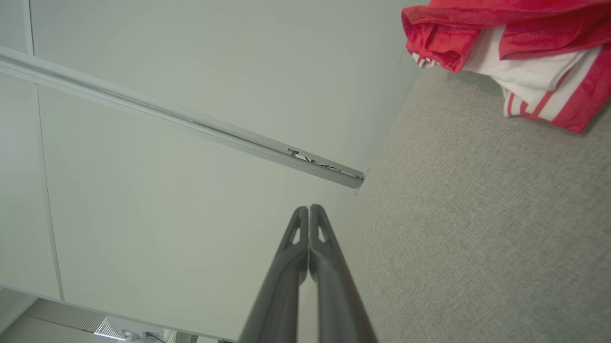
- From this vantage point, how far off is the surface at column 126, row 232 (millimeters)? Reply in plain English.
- From the viewpoint of this photo, the surface at column 126, row 232 is 914mm away.
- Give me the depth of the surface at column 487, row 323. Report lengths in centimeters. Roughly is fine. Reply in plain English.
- In this image, the depth of the surface at column 487, row 323 is roughly 15cm.
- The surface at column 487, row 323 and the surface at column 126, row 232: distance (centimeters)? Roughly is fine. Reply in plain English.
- The segment joining the surface at column 487, row 323 and the surface at column 126, row 232 has a length of 113cm.
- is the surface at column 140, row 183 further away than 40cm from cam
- Yes.
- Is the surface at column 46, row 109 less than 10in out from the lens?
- No.
